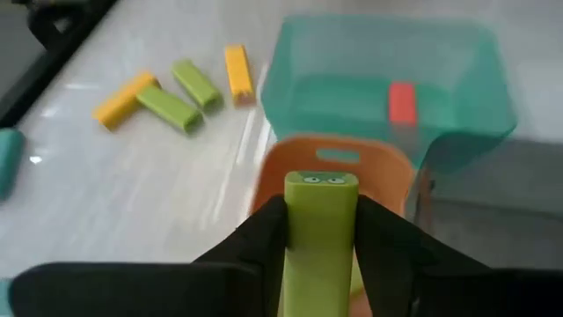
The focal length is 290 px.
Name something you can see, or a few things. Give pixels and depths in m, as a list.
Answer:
- red block (402, 101): 0.276 m
- lime green block (318, 224): 0.093 m

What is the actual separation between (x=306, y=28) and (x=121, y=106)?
20.9 centimetres

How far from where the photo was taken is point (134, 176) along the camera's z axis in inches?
10.63

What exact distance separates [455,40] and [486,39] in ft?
0.08

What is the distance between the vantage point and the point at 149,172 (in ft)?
0.89

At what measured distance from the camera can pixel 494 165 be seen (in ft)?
0.66

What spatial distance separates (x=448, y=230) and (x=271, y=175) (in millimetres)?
147

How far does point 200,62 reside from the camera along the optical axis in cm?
34.6

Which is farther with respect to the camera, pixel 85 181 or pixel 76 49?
pixel 76 49

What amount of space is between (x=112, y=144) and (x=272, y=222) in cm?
27.4

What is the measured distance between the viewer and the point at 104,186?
0.27m

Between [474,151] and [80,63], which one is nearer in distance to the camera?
[474,151]

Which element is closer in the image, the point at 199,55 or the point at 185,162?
the point at 185,162

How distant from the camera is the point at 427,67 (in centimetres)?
28.8

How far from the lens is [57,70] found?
0.35 m

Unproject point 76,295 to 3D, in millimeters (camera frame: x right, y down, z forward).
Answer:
(-27, 17, 36)

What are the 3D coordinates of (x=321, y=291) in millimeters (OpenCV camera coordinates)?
(13, 45, 98)

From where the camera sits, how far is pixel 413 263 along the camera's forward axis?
5.9 centimetres
